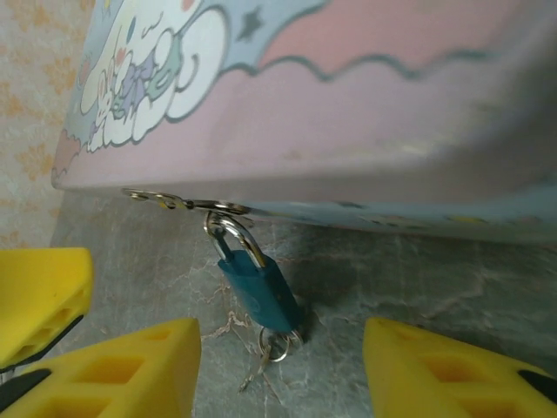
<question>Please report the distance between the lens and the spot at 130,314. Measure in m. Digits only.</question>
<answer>0.233</answer>
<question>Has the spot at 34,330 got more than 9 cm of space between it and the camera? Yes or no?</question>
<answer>yes</answer>
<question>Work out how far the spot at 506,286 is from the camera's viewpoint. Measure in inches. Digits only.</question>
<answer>3.2</answer>
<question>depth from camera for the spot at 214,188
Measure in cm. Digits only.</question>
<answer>6.1</answer>
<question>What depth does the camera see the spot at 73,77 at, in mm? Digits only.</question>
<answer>540</answer>
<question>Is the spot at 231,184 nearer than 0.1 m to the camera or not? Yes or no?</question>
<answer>yes</answer>
